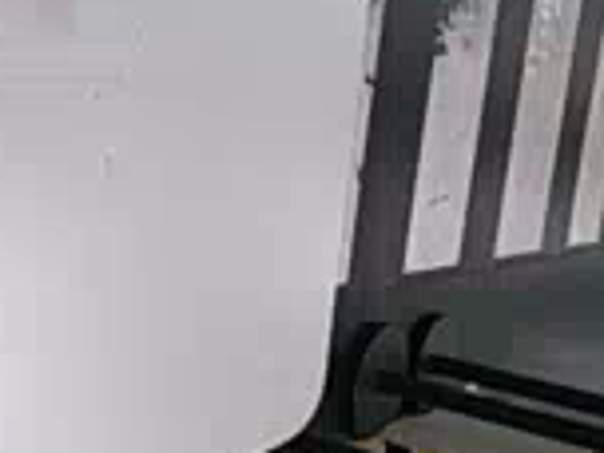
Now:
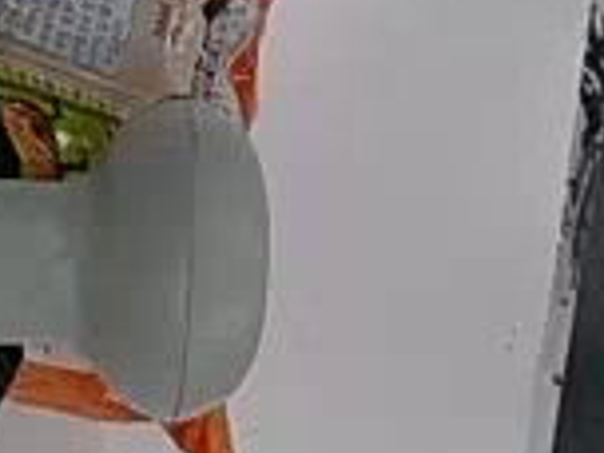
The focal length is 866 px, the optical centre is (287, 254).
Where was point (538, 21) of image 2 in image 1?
out of view
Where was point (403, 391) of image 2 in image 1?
out of view
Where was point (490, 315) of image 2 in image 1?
out of view
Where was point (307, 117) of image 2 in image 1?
out of view
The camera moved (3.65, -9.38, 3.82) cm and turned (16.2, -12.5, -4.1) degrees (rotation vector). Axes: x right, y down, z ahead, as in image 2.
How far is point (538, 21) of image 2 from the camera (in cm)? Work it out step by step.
Same point in image 1: out of view, so can't triangulate
Estimated depth ≈ 48.6 cm
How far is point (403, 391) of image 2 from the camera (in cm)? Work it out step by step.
Same point in image 1: out of view, so can't triangulate
Estimated depth ≈ 42.3 cm
